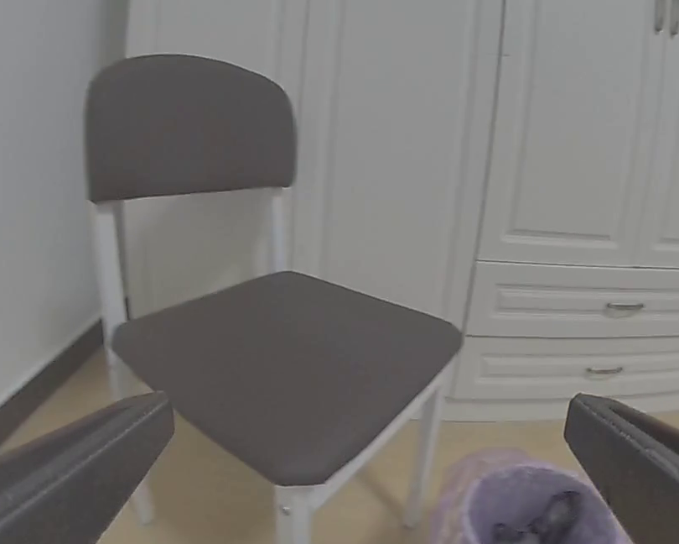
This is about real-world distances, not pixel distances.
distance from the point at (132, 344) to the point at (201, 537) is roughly 17.1 inches
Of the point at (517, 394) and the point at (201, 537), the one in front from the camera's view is the point at (201, 537).
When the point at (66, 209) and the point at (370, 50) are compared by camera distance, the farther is the point at (66, 209).
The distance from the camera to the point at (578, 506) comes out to 22.4 inches.
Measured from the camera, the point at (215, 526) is 29.9 inches away.
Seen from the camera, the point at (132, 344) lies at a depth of 21.1 inches.
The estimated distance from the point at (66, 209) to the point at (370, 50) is 33.4 inches.
